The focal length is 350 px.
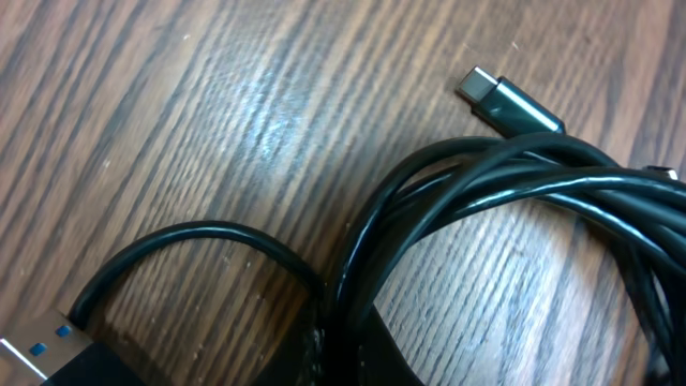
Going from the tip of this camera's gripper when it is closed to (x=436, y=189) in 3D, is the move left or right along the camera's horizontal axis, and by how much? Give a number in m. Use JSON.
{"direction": "right", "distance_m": 0.023}

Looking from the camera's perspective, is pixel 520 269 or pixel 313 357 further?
pixel 520 269

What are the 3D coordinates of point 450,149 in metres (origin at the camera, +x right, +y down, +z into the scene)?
(0.030, -0.012, 0.097)

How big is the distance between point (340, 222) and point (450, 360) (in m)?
0.052

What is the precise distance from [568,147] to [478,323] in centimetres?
5.5

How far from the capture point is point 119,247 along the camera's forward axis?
0.096m

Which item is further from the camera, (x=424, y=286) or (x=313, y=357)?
(x=424, y=286)

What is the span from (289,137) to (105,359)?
74 millimetres

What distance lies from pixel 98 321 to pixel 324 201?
0.232 ft

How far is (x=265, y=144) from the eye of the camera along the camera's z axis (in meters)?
0.098

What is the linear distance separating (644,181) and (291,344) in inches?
3.57

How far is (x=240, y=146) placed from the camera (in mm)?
98

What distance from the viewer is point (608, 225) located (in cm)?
9.1

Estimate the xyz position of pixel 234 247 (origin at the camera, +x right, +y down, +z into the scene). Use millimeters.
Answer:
(-31, 15, 98)

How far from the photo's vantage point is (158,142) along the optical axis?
96 millimetres

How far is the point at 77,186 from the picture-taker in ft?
0.312

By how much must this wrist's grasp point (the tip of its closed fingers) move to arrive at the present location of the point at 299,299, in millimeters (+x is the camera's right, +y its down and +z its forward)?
(-12, -4, 4)

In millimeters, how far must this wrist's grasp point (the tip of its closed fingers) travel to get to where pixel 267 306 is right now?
21

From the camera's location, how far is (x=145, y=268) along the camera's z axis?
9.6 centimetres

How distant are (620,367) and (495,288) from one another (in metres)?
0.046

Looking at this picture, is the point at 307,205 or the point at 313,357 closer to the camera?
the point at 313,357

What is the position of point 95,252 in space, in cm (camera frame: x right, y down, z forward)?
(-6.9, 1.6, 9.5)

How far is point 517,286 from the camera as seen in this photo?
103 millimetres

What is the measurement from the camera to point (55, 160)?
95 mm
